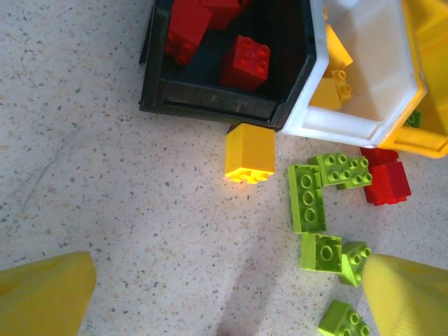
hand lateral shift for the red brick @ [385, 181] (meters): right 0.164
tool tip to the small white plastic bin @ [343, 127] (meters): 0.212
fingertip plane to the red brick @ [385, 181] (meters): 0.182
